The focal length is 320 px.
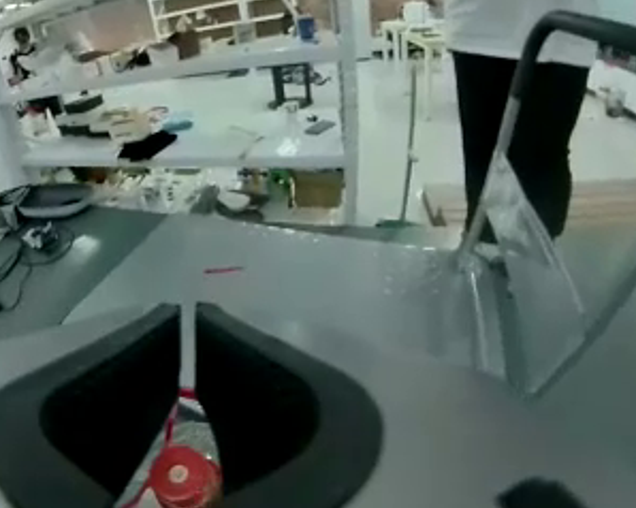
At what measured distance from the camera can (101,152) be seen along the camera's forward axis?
1.356 m

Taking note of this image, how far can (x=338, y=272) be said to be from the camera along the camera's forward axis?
3.253 feet

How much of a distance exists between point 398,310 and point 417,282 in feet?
0.372

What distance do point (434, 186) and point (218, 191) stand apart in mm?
1270

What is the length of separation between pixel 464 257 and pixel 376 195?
4.418 ft

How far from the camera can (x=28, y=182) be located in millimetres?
1481

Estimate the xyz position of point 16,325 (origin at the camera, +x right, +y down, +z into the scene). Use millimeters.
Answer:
(-1068, 367, 894)

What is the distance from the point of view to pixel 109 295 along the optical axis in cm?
86.0

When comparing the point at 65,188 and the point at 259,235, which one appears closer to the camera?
the point at 259,235

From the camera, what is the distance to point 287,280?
3.154ft

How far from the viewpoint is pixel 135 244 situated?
1297mm

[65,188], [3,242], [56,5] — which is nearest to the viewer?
[56,5]

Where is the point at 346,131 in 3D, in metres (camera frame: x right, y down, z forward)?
(0.127, -0.446, 1.203)

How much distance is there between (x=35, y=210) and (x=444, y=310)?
180.3 cm

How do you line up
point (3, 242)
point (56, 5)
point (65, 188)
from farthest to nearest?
point (65, 188) → point (3, 242) → point (56, 5)

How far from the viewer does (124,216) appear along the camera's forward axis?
1.441 meters

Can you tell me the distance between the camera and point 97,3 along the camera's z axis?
1.150 m

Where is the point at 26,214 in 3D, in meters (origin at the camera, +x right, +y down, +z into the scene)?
(-1.470, -0.109, 1.215)

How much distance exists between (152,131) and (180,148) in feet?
1.061

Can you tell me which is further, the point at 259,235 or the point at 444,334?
the point at 259,235

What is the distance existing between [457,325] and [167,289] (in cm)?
77.4

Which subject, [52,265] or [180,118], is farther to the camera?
[180,118]

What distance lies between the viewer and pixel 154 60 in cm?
103.6
